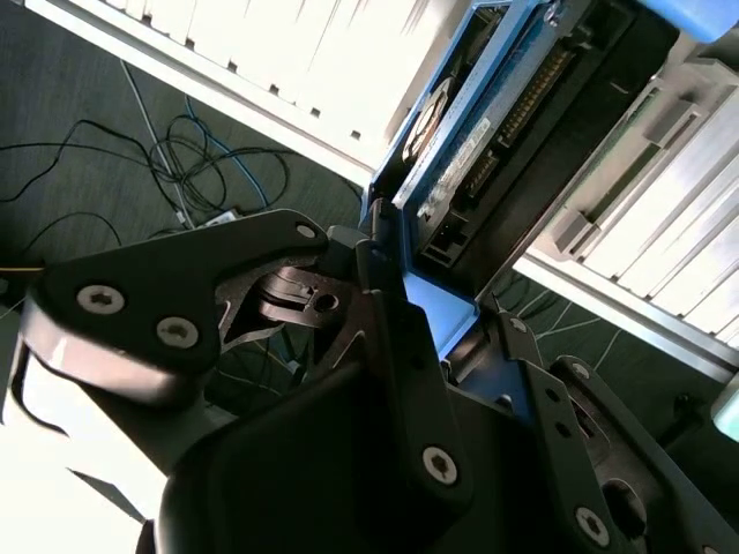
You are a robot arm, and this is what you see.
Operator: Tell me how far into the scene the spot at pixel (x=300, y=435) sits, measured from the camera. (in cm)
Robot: 6.8 cm
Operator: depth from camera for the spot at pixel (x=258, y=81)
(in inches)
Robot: 15.3 in
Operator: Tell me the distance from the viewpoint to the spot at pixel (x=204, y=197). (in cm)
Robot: 136.1 cm
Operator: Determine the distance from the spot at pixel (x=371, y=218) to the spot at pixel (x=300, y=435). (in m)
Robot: 0.101 m
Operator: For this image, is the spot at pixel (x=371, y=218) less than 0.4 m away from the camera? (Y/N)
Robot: Y
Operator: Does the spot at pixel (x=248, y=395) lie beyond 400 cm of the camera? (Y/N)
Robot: N
